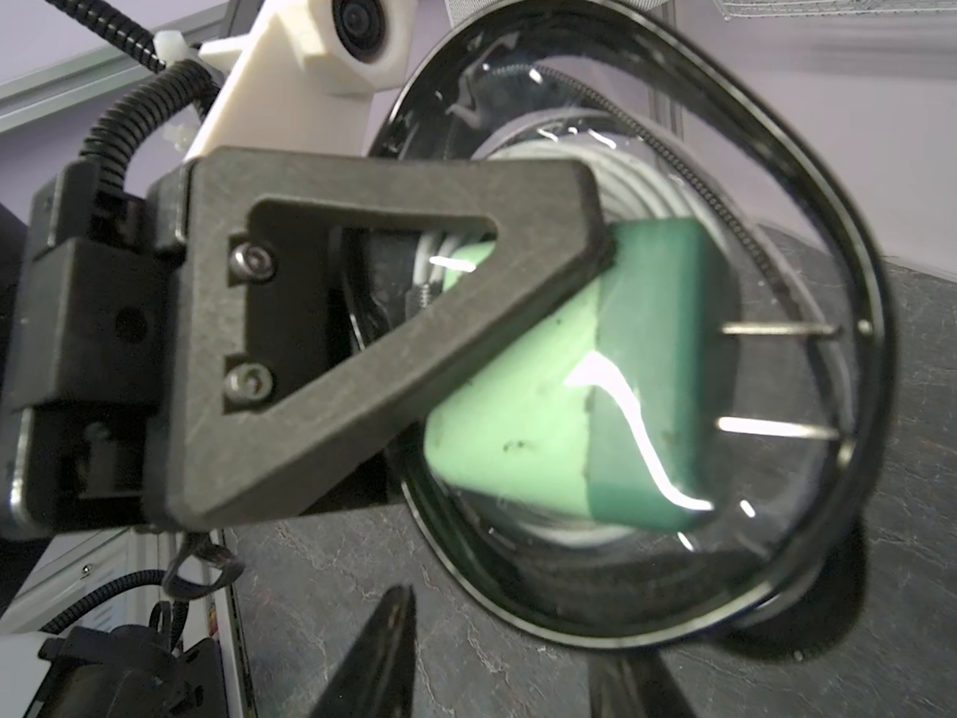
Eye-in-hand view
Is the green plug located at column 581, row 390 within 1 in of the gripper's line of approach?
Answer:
No
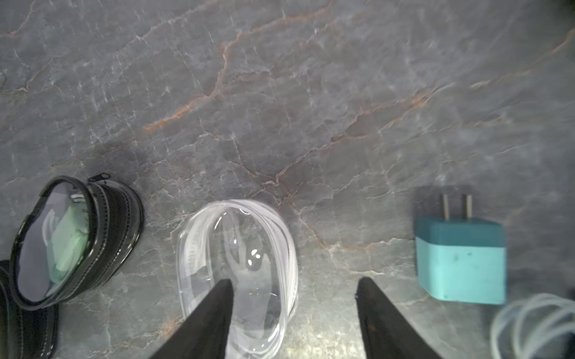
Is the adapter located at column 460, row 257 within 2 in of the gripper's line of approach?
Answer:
No
